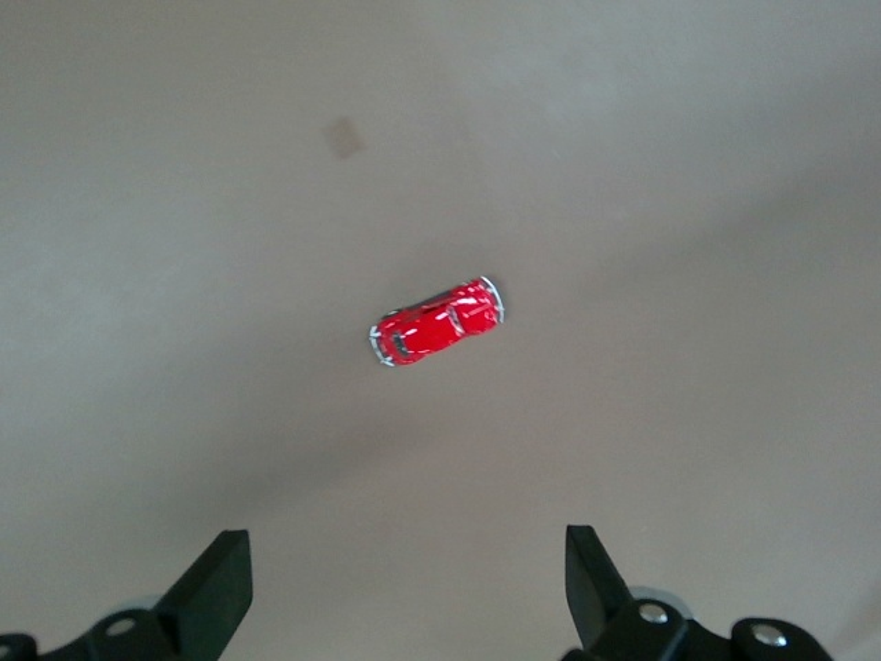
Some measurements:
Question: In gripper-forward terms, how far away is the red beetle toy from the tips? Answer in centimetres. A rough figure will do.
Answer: About 29 cm along the axis.

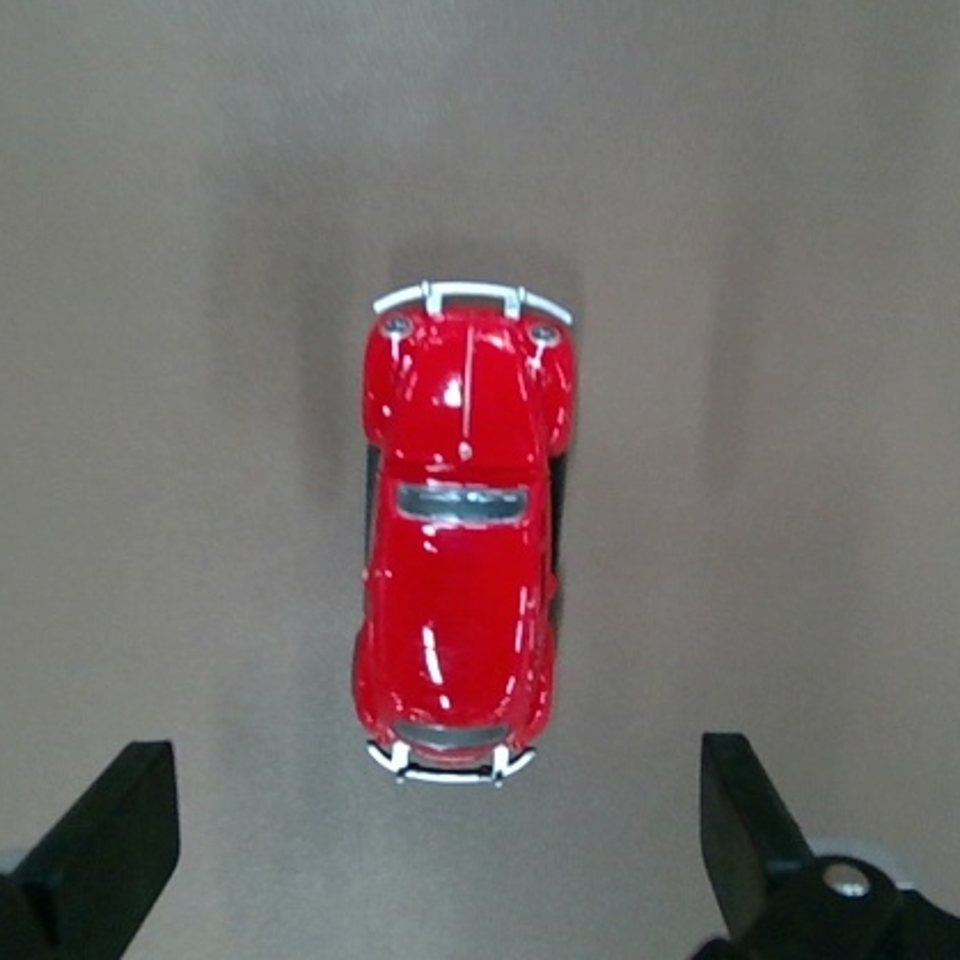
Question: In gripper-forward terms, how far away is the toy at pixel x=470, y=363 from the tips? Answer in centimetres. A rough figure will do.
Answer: About 2 cm along the axis.

